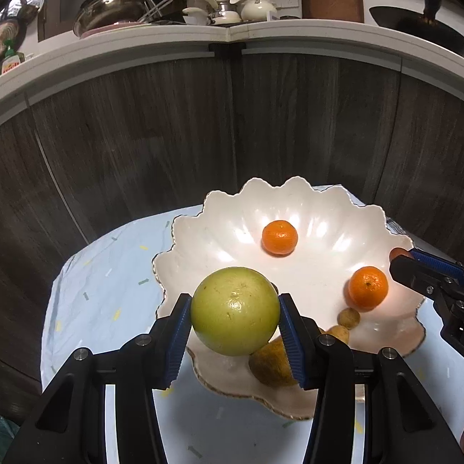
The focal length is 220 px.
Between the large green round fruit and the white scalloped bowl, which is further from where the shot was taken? white scalloped bowl
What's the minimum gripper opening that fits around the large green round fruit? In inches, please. 1.7
